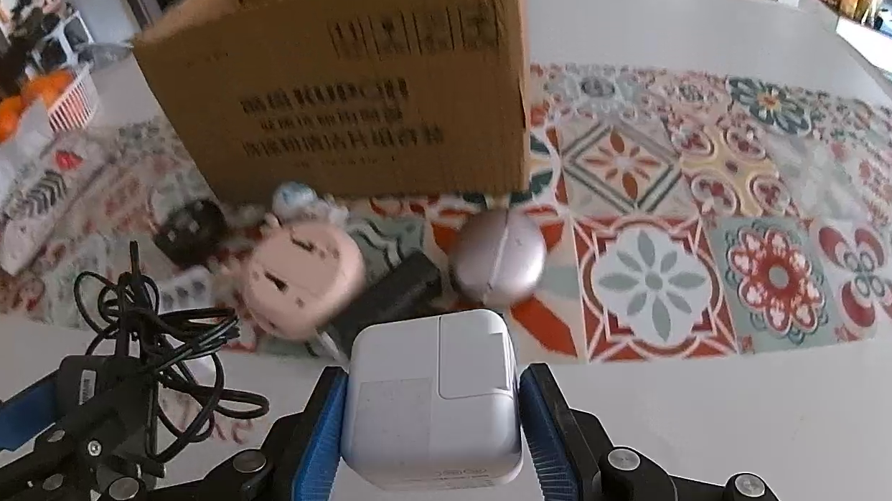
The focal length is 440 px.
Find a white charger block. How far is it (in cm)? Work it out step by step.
Location: (433, 388)
Edges: (346, 406), (517, 395)
Span in the image = √((517 - 346)² + (406 - 395)²) = 171 px
Physical span ≈ 4.2 cm
Depth = focal length · physical span / span in the image = 440 · 4.2 / 171 = 10.8 cm
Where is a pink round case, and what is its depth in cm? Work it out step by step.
Location: (305, 272)
Edges: (255, 319), (345, 232)
Span in the image = √((345 - 255)² + (319 - 232)²) = 125 px
Physical span ≈ 6.9 cm
Depth = focal length · physical span / span in the image = 440 · 6.9 / 125 = 24.3 cm
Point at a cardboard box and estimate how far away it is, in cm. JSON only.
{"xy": [353, 65], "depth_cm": 20.2}
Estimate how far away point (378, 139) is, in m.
0.244
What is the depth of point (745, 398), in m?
0.182
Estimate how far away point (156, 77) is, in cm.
21.2
